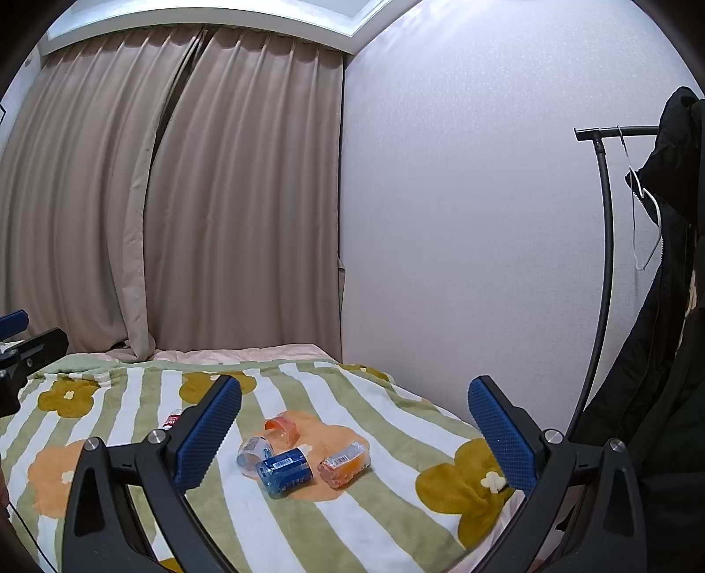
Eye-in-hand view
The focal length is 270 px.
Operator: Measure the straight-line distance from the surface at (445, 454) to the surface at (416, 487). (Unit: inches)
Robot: ~4.2 inches
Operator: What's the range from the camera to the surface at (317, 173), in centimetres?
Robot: ~131.6 centimetres
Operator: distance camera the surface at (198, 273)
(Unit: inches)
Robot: ~43.2 inches
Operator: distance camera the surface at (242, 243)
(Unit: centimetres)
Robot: ~118.3 centimetres
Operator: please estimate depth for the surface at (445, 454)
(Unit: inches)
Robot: ~18.0 inches
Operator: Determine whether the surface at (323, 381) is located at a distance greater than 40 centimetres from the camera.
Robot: yes
